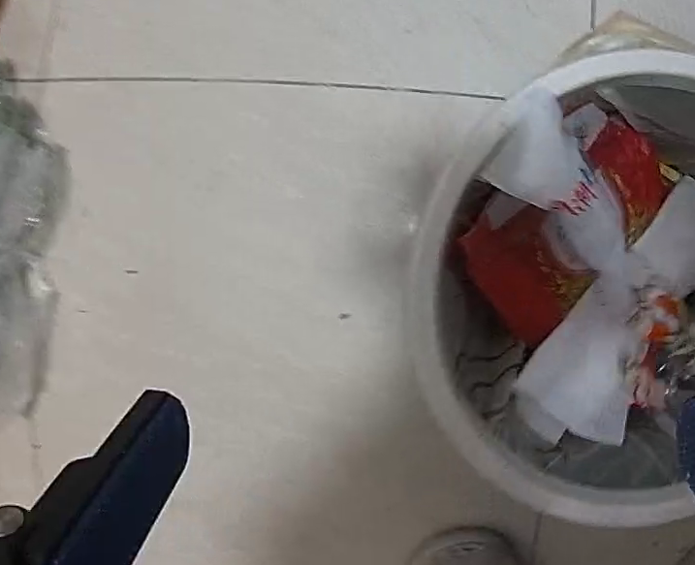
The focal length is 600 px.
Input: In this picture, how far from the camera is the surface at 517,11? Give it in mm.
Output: About 495 millimetres
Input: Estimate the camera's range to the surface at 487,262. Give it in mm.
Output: About 308 millimetres
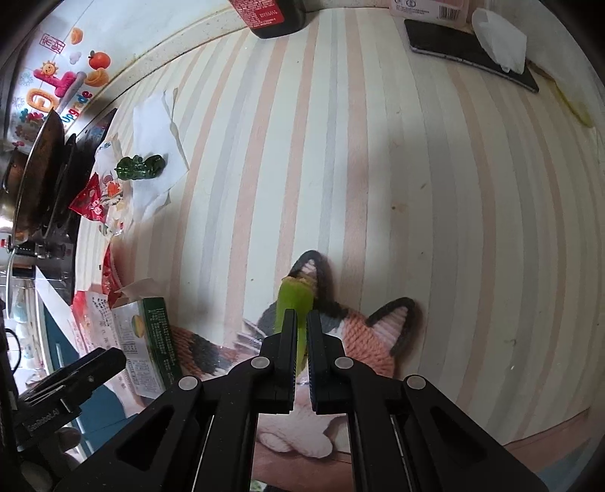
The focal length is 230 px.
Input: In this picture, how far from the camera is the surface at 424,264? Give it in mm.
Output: About 132 millimetres
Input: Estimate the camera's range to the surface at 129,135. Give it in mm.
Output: About 243 millimetres
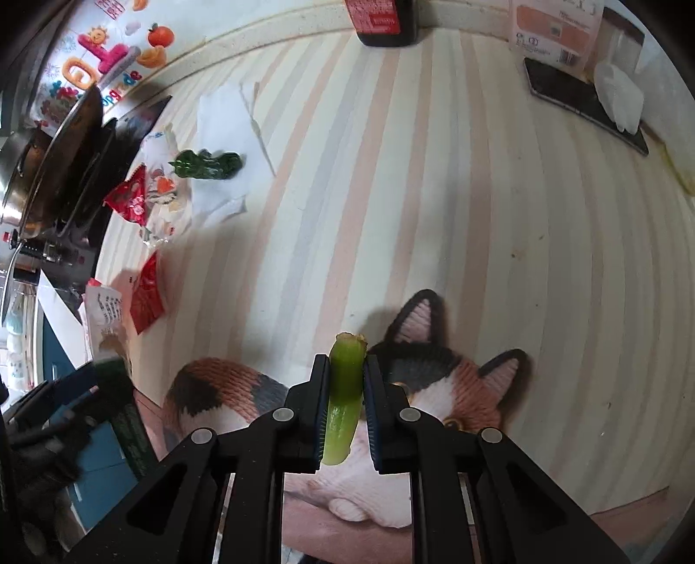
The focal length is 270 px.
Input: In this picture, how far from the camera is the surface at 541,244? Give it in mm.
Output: About 136 millimetres
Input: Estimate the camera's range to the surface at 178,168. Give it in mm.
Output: About 202 millimetres
